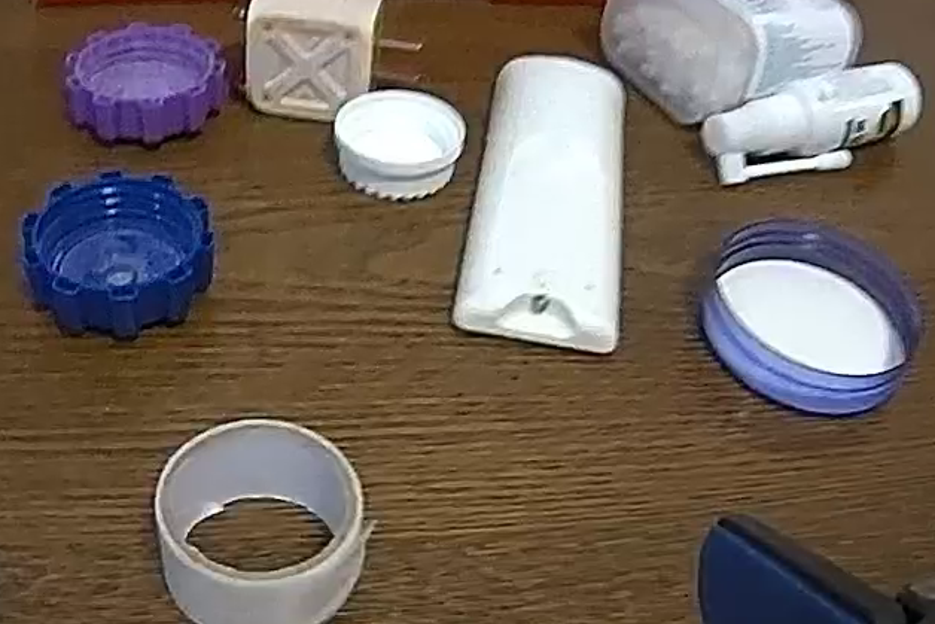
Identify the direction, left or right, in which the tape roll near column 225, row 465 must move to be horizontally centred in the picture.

right

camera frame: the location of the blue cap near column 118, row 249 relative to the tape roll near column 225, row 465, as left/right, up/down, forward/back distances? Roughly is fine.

1 inch to the left, then 2 inches up, then 2 inches forward

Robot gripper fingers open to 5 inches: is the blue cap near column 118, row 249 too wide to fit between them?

nope

